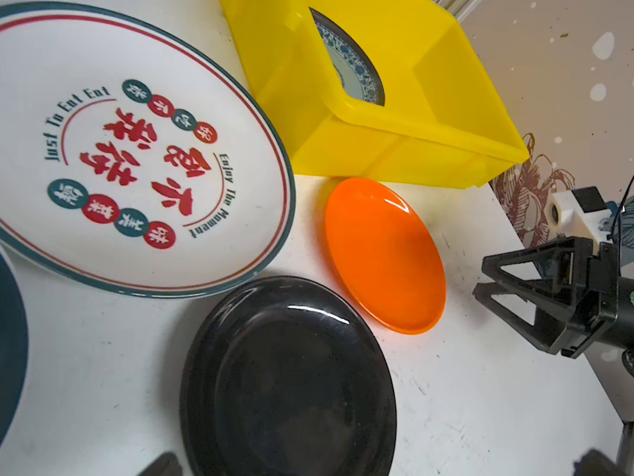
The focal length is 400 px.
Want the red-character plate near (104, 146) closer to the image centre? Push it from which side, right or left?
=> Left.
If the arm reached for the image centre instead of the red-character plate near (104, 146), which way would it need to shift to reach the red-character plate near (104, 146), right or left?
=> Left.
